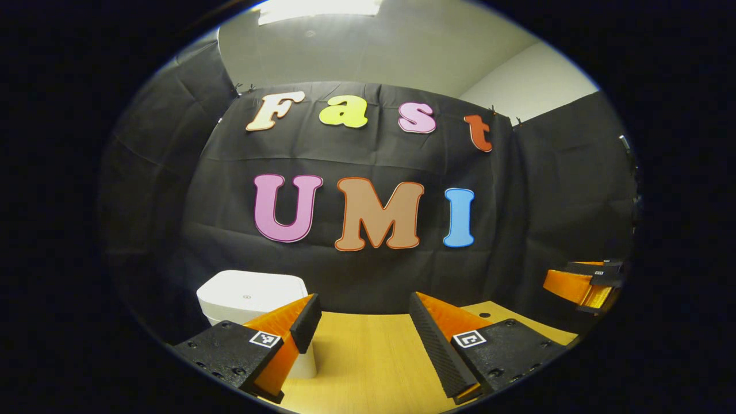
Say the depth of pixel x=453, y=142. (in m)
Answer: 0.696 m
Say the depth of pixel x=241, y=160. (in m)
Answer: 0.646 m
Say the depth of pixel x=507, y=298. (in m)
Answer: 0.628 m
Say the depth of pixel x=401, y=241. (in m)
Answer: 0.658 m
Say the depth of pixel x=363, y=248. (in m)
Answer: 0.644 m
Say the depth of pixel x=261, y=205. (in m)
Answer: 0.630 m
